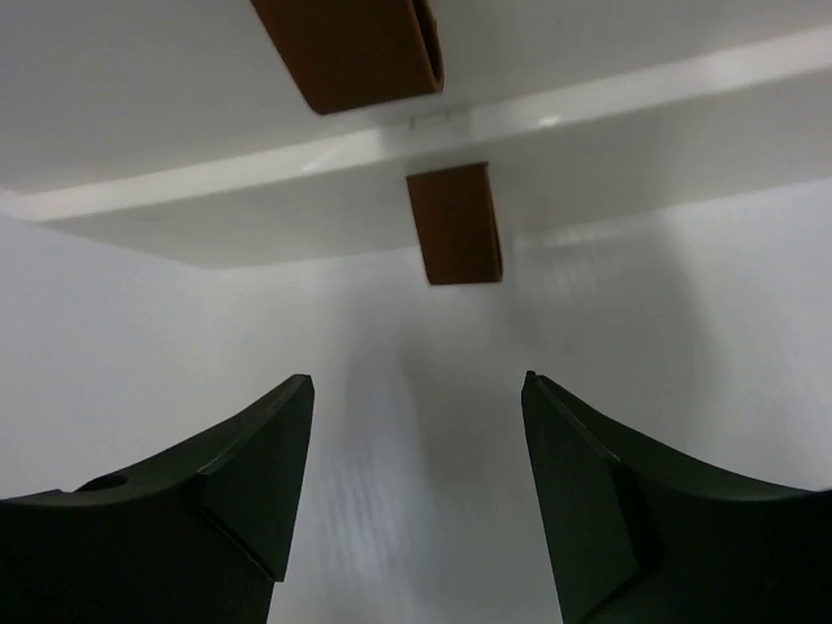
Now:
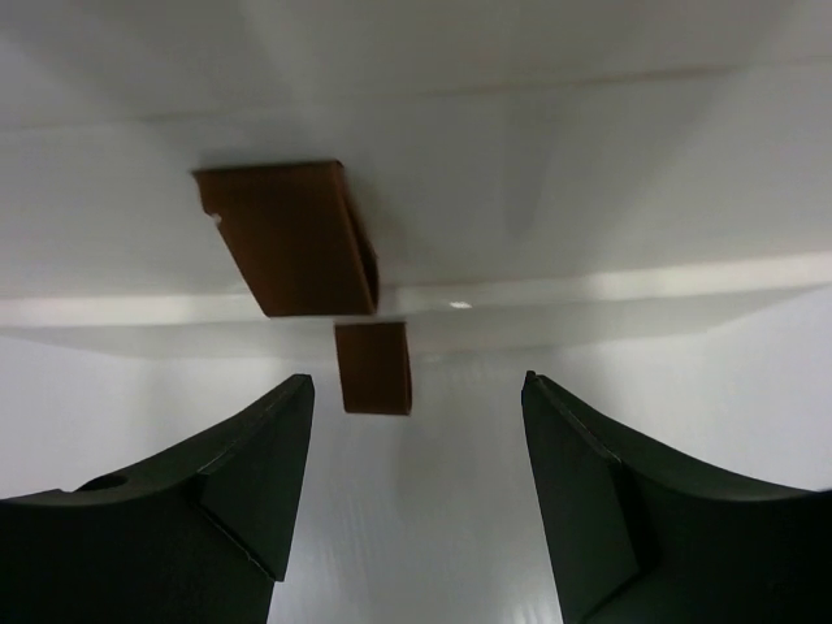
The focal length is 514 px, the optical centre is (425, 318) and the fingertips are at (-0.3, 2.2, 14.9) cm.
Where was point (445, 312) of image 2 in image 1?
[532, 137]
